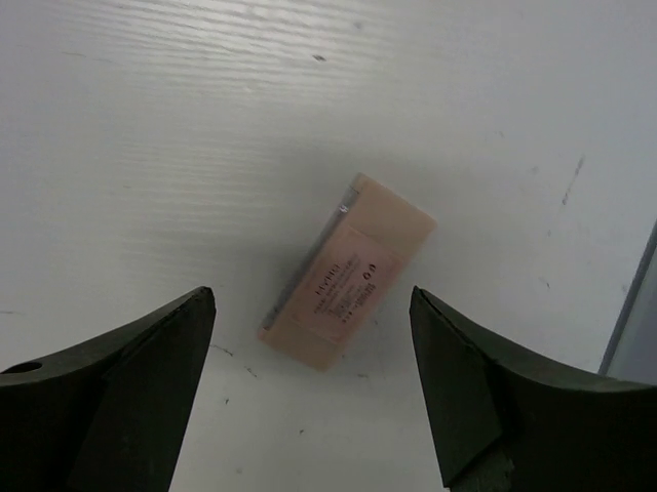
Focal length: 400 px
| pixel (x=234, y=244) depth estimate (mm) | 210 |
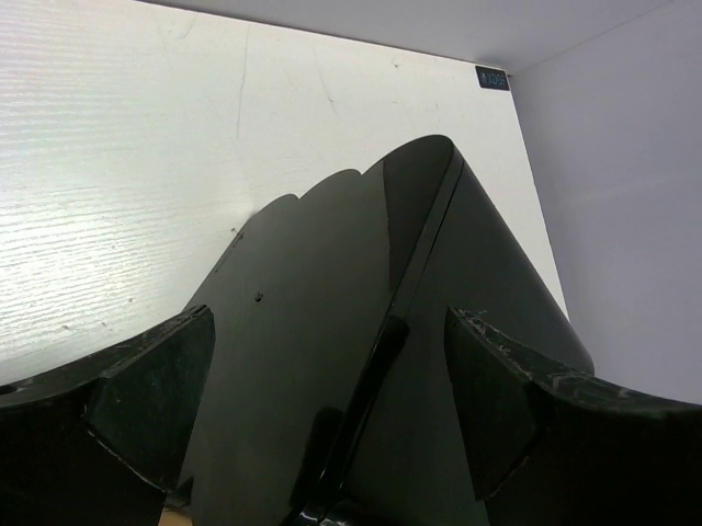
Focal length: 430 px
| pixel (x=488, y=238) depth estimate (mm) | 202 |
